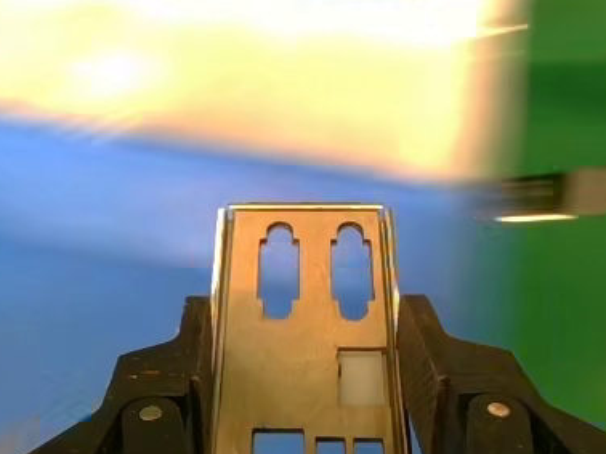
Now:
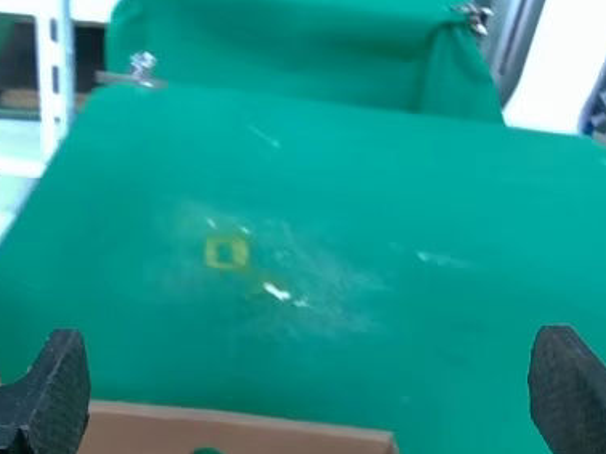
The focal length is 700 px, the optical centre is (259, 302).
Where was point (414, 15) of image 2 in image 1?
out of view
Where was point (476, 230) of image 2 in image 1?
out of view
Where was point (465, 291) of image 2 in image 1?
out of view
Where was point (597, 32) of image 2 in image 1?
out of view
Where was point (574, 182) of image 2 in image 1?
out of view
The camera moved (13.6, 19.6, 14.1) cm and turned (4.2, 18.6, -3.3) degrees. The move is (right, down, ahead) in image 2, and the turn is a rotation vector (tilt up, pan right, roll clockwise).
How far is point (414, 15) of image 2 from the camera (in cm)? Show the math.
Match in image 1: out of view, so can't triangulate
Estimated depth ≈ 110.4 cm
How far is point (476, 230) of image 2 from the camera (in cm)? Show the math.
Match in image 1: out of view, so can't triangulate
Estimated depth ≈ 57.1 cm
